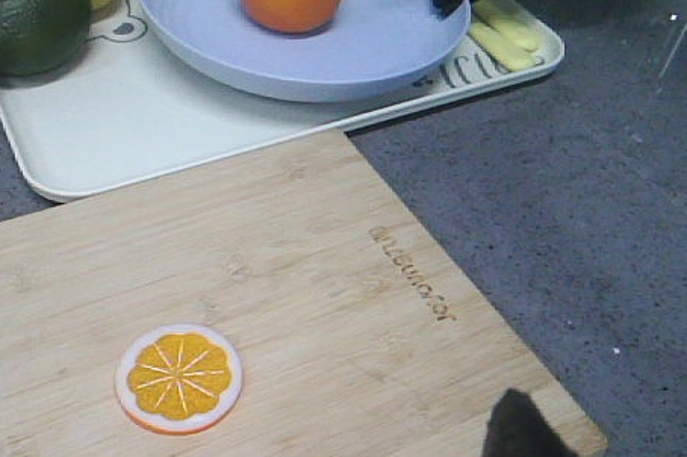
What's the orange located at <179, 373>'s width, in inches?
2.2 in
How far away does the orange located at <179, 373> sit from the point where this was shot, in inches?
13.1 in
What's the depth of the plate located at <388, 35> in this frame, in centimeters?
53.7 cm
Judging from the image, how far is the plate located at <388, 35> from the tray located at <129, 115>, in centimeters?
20.1 cm
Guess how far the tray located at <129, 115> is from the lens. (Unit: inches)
18.7 in
